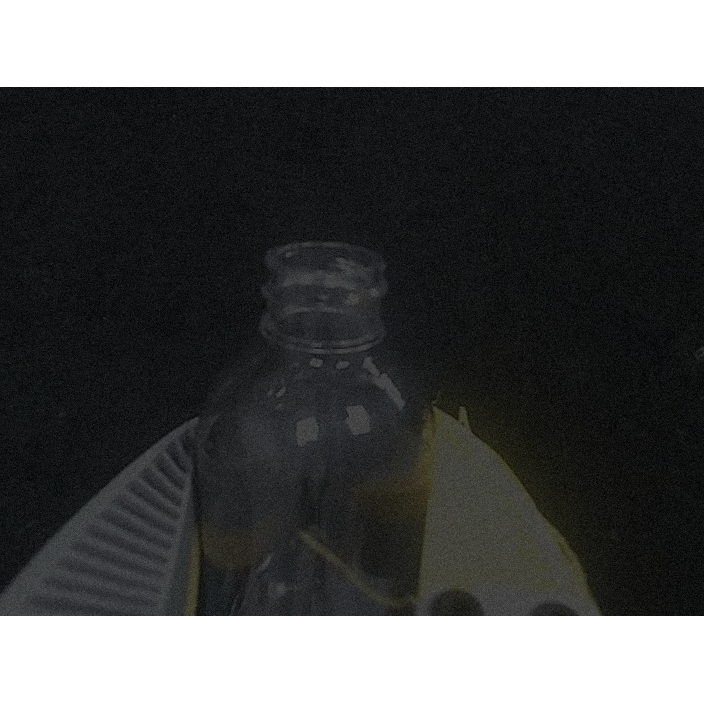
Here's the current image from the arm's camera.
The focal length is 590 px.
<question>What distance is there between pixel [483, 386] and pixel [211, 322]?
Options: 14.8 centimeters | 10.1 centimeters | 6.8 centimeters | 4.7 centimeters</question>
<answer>10.1 centimeters</answer>
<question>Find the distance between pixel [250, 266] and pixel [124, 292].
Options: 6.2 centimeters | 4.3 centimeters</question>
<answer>4.3 centimeters</answer>
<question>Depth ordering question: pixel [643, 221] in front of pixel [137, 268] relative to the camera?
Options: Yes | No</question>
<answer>No</answer>
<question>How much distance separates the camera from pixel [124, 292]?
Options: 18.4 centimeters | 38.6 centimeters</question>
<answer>18.4 centimeters</answer>
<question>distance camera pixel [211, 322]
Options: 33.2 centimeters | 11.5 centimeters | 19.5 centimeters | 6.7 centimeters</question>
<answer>19.5 centimeters</answer>
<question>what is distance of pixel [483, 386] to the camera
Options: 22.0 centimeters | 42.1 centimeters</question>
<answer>22.0 centimeters</answer>
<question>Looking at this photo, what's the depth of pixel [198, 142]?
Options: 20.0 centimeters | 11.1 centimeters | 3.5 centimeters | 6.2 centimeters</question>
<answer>20.0 centimeters</answer>
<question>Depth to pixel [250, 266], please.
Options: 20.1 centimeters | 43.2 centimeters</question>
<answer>20.1 centimeters</answer>
